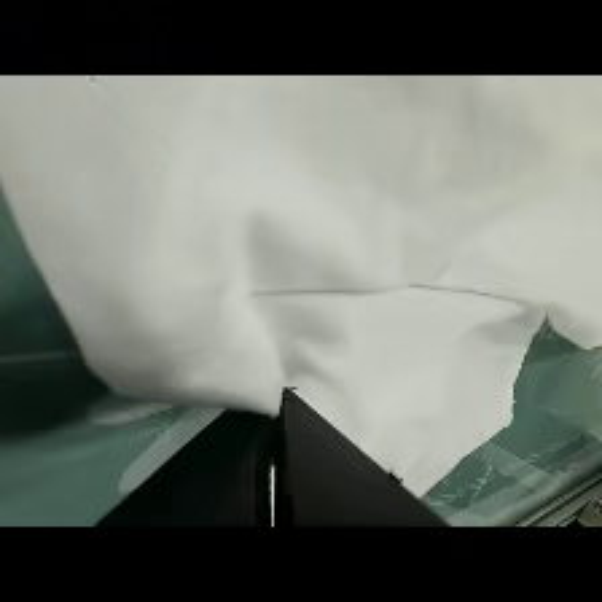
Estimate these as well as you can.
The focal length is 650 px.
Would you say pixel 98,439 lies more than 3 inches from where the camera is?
yes

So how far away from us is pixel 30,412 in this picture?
approx. 5.4 inches

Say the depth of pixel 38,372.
approx. 5.2 inches

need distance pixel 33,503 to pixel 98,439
approx. 0.8 inches

